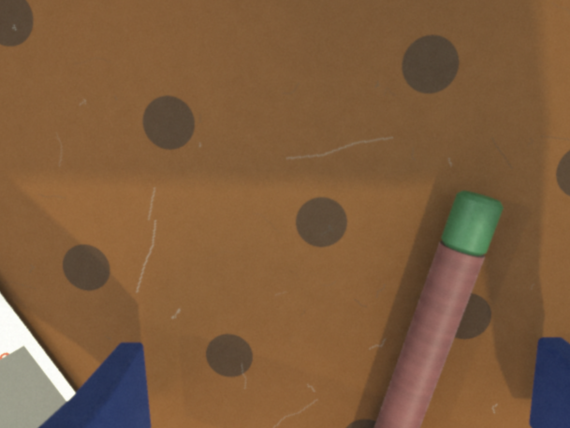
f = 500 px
> how far away is the pen at (431,334) from point (12,75)
Options: 8.0 centimetres | 5.6 centimetres | 11.4 centimetres
11.4 centimetres
> Please compute the straight-line distance between point (68,2) and point (496,179).
Options: 23.0 centimetres | 10.5 centimetres | 4.8 centimetres
10.5 centimetres
> I'd like the distance from the camera to the pen at (431,334).
Options: 3.6 centimetres | 2.0 centimetres | 11.3 centimetres | 6.4 centimetres
11.3 centimetres
> camera to point (454,367) distance pls
Options: 12.8 centimetres | 5.1 centimetres | 20.2 centimetres | 8.1 centimetres
12.8 centimetres
> For this image, is point (260,260) less than 20 centimetres away from the camera?
Options: No | Yes
Yes
> Estimate the distance from the camera to point (68,2).
Options: 23.6 centimetres | 2.7 centimetres | 11.5 centimetres | 5.6 centimetres
11.5 centimetres
